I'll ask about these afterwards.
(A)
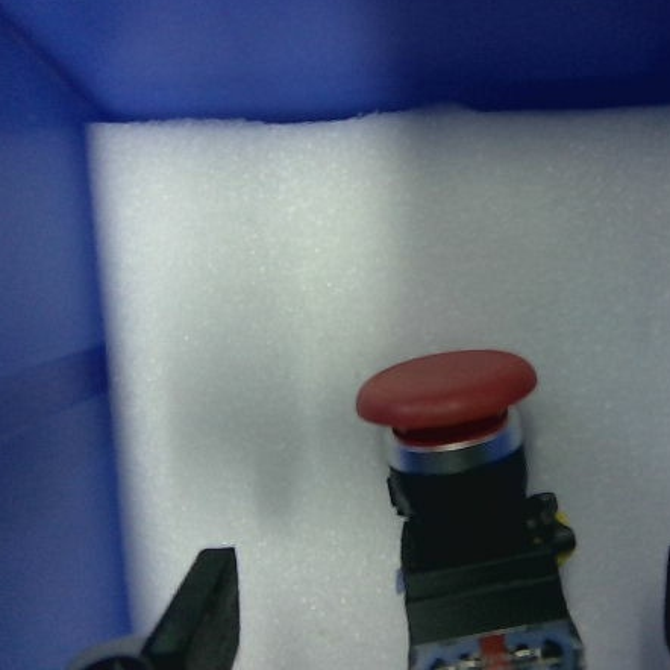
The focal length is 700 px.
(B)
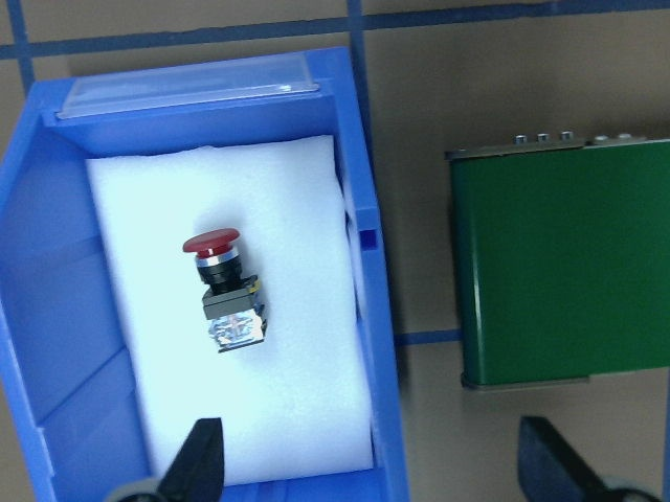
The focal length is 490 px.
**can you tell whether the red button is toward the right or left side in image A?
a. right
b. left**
a. right

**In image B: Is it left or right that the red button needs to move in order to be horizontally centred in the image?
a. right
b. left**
a. right

